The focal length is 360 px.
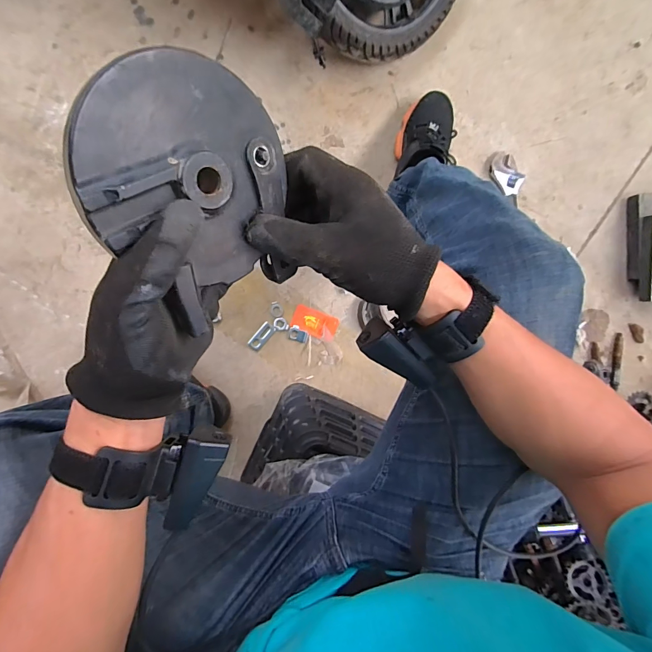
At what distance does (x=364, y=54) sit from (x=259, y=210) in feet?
1.956

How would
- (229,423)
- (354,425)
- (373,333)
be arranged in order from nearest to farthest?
1. (373,333)
2. (354,425)
3. (229,423)

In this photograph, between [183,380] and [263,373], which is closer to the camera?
[183,380]

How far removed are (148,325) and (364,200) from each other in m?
0.150

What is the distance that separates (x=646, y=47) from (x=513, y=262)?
0.928 m

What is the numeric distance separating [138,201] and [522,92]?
2.954ft

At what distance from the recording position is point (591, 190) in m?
0.825

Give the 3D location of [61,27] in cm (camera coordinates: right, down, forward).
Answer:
(-47.4, -53.5, 63.0)

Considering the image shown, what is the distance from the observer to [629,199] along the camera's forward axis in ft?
2.710

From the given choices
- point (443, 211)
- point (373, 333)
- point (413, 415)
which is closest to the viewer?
point (373, 333)

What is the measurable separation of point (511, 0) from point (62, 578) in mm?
1130

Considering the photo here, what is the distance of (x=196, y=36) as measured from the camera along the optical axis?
0.662 meters

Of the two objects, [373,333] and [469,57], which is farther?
[469,57]

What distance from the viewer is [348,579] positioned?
34.1 cm

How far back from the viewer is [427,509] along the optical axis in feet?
1.255

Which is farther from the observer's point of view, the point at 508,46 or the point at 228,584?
the point at 508,46

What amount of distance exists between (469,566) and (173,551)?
0.287 metres

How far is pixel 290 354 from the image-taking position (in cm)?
73.2

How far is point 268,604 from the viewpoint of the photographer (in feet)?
1.136

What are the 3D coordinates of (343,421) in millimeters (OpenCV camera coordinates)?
(28, 166, 634)

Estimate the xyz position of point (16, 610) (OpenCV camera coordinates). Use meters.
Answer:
(-0.178, 0.164, 0.204)

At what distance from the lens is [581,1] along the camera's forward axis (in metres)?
0.787

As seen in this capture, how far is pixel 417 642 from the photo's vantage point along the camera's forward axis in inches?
8.63
